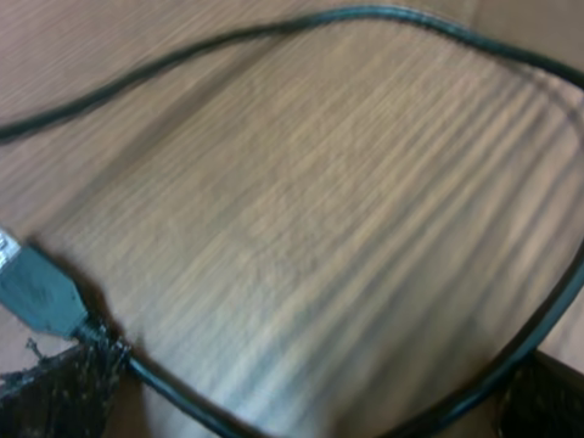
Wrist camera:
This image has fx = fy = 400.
fingertips to the USB plug near (28, 284): 0.080 m to the left, 0.008 m up, 0.020 m forward
